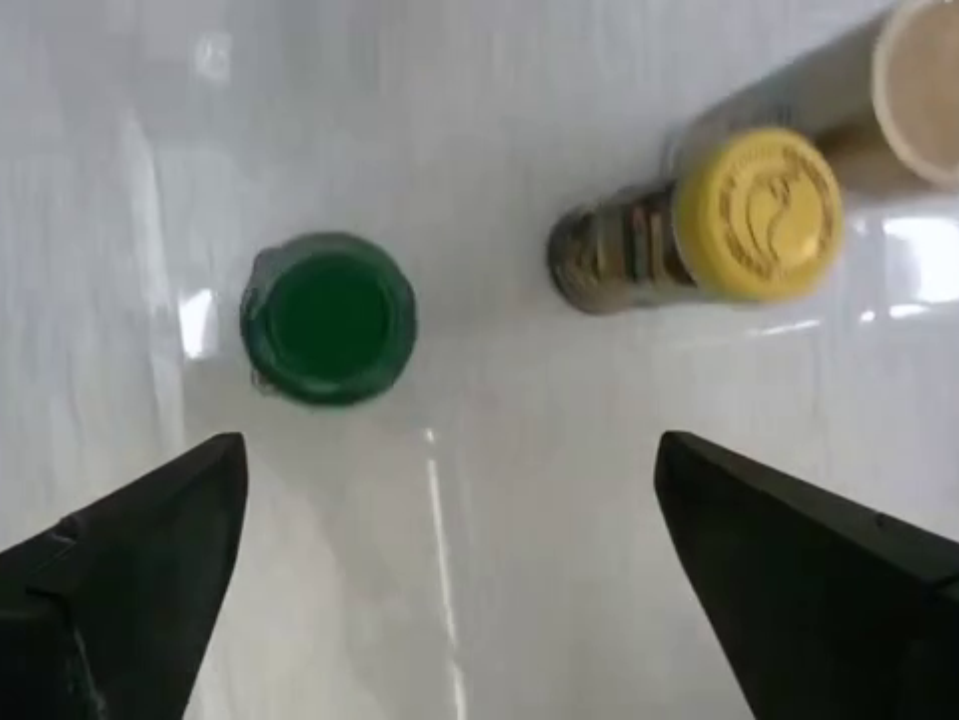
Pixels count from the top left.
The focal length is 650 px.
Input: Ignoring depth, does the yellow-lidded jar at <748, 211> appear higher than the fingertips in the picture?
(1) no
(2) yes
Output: (2)
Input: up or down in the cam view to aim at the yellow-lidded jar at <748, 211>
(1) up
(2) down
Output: (1)
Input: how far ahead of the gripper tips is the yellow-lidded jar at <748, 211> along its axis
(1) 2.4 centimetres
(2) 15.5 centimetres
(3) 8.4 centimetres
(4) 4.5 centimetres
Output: (3)
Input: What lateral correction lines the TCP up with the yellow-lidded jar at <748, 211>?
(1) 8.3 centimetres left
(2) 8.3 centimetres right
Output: (2)
